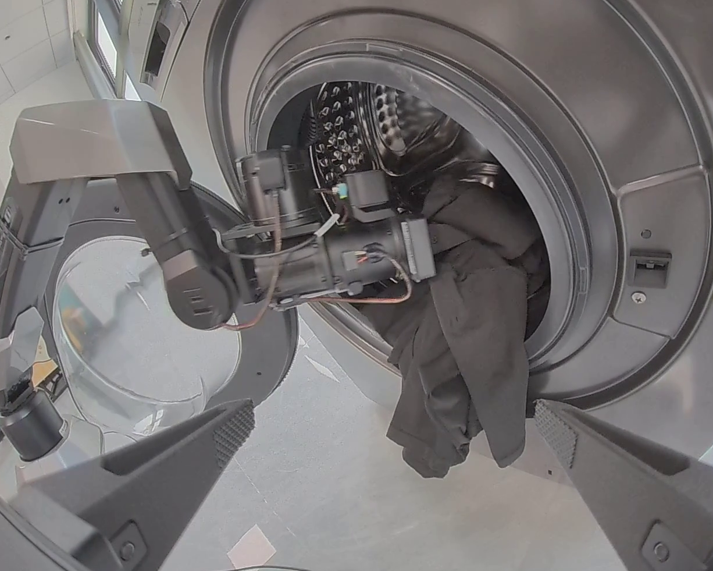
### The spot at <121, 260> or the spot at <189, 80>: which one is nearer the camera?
spot at <189, 80>

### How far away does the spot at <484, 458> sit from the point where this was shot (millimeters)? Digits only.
465

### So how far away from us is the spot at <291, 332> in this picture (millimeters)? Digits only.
441

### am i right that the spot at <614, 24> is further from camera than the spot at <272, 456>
nope

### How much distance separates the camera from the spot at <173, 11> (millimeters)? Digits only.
179

